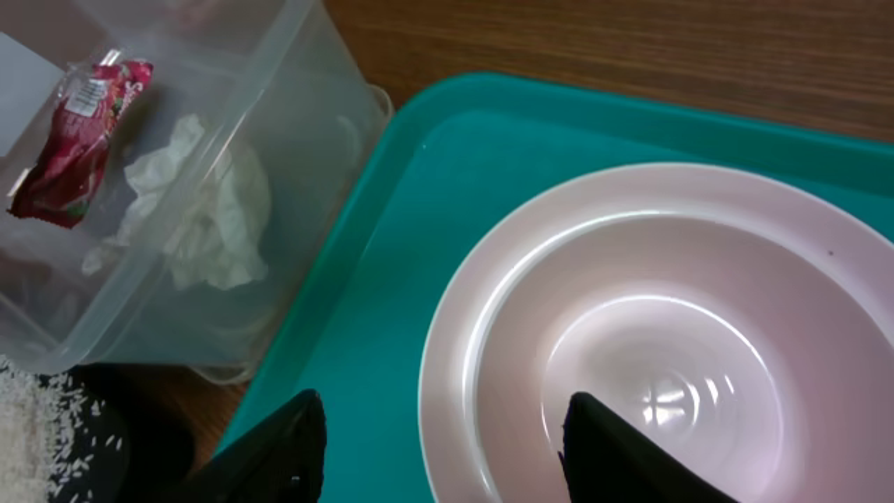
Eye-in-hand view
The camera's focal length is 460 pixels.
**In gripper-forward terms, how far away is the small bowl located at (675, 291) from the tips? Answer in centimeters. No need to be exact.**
approximately 9 centimeters

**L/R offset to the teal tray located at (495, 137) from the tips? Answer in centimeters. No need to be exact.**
right: 3 centimeters

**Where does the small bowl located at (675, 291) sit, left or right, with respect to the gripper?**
right

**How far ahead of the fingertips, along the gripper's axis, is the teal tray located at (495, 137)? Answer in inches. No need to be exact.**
approximately 7 inches

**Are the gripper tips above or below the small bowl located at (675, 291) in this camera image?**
below

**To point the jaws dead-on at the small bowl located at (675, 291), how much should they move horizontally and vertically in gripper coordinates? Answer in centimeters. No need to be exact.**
right: 10 centimeters, down: 2 centimeters

